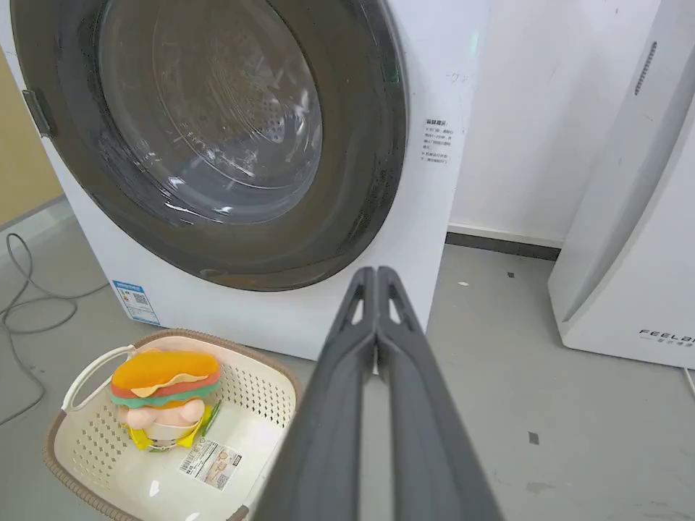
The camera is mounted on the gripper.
### Judging from the image, how far is the surface at [616, 466] from the surface at [501, 393]?
A. 9 centimetres
B. 14 centimetres
C. 21 centimetres
C

### How far is the surface at [667, 186] from the surface at [12, 370]?
A. 121 centimetres
B. 215 centimetres
A

### Tell me the distance from the viewpoint to the surface at [549, 362].
A. 16 centimetres
B. 43 centimetres
C. 72 centimetres
D. 26 centimetres
C

### distance from the surface at [410, 87] to the surface at [320, 187]?
A. 15 centimetres
B. 26 centimetres
A

### depth of the surface at [12, 370]
A. 136 centimetres
B. 73 centimetres
B

### Tell me how far into the scene the surface at [410, 87] sits, measured from the camera.
A. 60 centimetres
B. 36 centimetres
B

### Identify the one closer to the camera: the surface at [667, 186] or the surface at [616, 466].
A. the surface at [616, 466]
B. the surface at [667, 186]
B

### The surface at [501, 393] and the surface at [320, 187]: which of them is farther from the lens?
A. the surface at [320, 187]
B. the surface at [501, 393]
B

